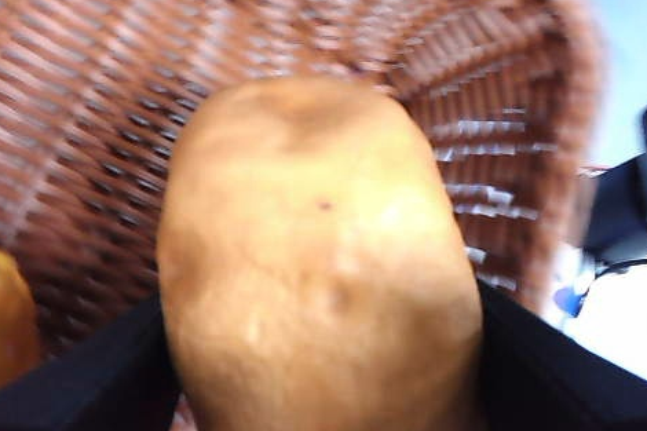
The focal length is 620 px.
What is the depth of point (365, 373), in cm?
9.3
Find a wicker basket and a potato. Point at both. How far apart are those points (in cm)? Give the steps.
Wicker basket: pixel (59, 25), depth: about 20.6 cm
Potato: pixel (322, 307), depth: about 9.1 cm
Offset across the image: about 11.0 cm
Depth offset = 20.6 - 9.1 = 11.5 cm
Total distance = sqrt(offset across the image^2 + depth offset^2) = sqrt(11.0^2 + 11.5^2) = 15.9 cm
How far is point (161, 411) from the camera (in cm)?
11.2
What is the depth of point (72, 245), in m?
0.192
